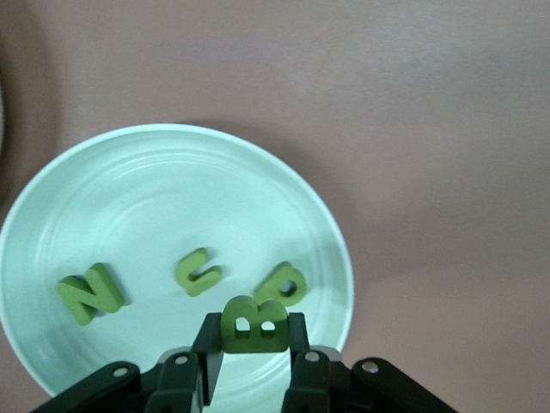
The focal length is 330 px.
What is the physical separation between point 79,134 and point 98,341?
13.0cm

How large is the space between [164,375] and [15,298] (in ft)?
0.454

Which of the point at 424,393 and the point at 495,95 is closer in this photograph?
the point at 424,393

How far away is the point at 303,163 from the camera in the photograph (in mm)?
198

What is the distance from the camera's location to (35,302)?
0.638 feet

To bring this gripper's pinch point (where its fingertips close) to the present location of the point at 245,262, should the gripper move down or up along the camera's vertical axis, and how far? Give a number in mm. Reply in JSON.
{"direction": "up", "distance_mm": 26}

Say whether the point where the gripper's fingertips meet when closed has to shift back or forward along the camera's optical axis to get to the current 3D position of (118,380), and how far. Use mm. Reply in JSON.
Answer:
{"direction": "back", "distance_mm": 61}

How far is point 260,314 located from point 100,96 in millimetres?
148

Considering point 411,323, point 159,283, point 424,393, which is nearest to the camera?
point 424,393

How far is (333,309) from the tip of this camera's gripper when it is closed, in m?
0.057

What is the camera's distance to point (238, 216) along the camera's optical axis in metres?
0.198

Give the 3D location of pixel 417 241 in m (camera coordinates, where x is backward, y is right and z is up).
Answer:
(-0.213, 0.090, -0.021)

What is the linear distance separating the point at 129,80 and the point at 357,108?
0.424ft

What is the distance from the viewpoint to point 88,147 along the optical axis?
0.165 metres

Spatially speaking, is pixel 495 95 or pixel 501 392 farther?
pixel 501 392

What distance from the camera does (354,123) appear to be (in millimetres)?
193

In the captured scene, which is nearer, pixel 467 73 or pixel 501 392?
pixel 467 73

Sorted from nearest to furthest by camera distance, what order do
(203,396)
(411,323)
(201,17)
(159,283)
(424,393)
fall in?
(424,393) → (203,396) → (201,17) → (159,283) → (411,323)

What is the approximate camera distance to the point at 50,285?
0.198m

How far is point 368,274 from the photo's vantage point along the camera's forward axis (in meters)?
0.217

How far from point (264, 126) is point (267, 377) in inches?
6.27

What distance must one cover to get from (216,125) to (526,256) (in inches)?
8.56

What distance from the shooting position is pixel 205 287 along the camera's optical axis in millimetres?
202

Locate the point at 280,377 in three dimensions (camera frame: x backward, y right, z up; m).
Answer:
(-0.213, 0.002, -0.109)

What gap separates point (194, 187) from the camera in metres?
0.192

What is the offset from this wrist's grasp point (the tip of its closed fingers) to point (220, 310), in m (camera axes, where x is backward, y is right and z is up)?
(-0.048, -0.025, -0.005)

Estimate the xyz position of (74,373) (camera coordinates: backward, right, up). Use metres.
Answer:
(-0.207, -0.127, -0.104)
